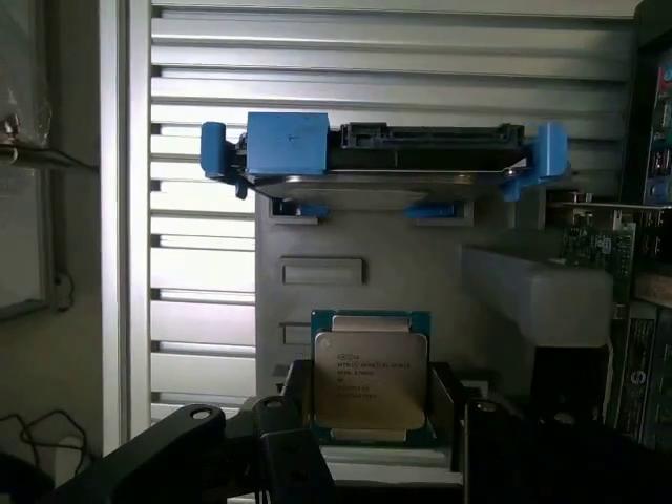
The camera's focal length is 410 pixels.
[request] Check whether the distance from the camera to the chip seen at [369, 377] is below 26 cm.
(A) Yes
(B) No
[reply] A
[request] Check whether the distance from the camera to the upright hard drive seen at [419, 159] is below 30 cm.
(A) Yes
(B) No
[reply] A
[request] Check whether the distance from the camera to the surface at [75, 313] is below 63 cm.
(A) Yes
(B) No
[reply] B
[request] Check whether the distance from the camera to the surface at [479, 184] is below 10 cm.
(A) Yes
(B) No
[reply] B
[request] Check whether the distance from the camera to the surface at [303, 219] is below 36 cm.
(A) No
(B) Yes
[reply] B
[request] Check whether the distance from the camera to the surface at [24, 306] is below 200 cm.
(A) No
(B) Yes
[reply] B
